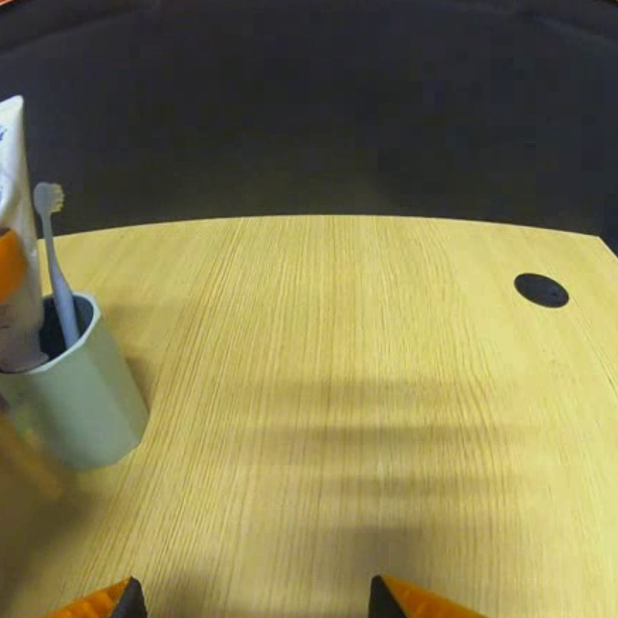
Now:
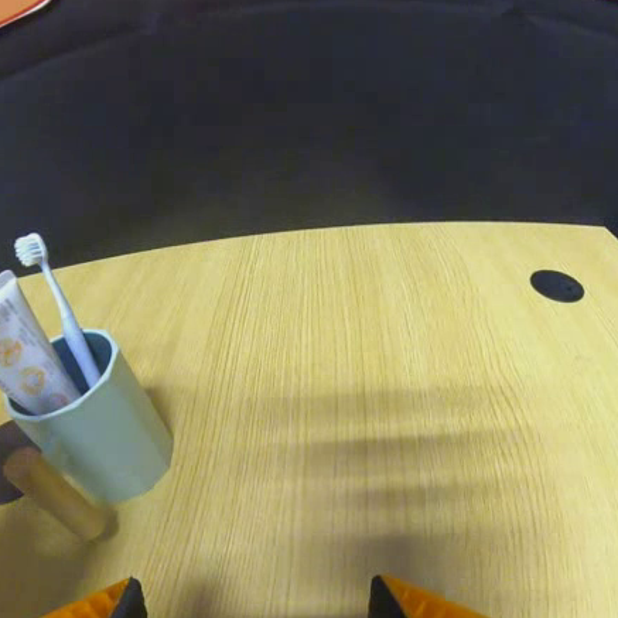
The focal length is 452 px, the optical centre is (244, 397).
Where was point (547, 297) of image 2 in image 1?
[530, 300]
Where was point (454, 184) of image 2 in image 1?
[447, 181]
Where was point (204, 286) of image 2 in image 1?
[183, 265]
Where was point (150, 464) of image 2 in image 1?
[120, 435]
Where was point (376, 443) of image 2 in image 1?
[337, 432]
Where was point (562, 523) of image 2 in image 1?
[521, 528]
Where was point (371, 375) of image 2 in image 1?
[339, 363]
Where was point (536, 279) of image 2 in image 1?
[521, 281]
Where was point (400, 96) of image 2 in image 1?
[400, 89]
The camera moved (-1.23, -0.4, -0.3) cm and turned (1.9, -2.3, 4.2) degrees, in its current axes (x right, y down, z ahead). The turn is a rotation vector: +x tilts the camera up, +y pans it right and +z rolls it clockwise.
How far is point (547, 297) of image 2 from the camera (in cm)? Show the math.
Same point in image 1: (530, 300)
Lens distortion: too large to triangulate
Estimated depth ≈ 32.1 cm
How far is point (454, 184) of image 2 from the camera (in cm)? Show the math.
Same point in image 1: (447, 181)
Lens distortion: too large to triangulate
Estimated depth ≈ 37.7 cm
